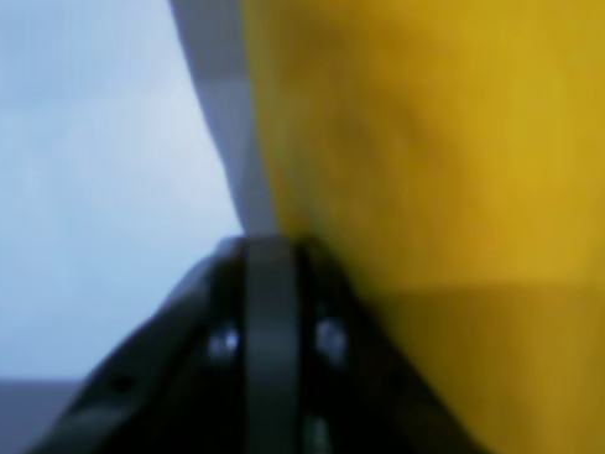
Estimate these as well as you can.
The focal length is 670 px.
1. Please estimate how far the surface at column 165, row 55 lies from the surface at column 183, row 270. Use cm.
Approx. 3.6 cm.
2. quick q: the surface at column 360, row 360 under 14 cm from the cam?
Yep.
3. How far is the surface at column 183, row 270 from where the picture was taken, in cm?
Approx. 11.6 cm.
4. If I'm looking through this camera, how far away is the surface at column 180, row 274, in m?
Approx. 0.116 m.
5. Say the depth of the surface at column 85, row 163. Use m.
Approx. 0.112 m.
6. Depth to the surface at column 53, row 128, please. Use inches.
Approx. 4.4 in.
